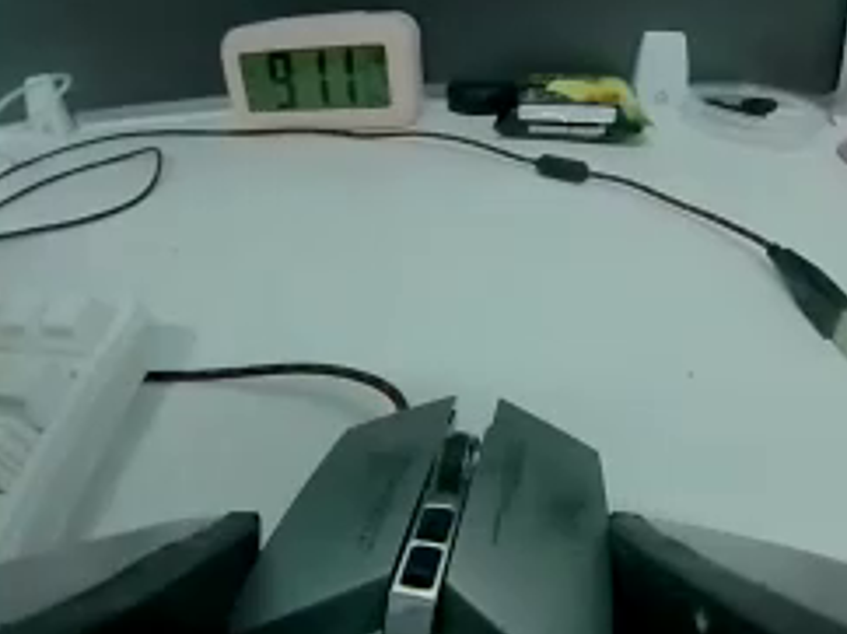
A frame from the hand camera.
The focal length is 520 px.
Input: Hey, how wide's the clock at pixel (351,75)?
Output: about 7.4 cm
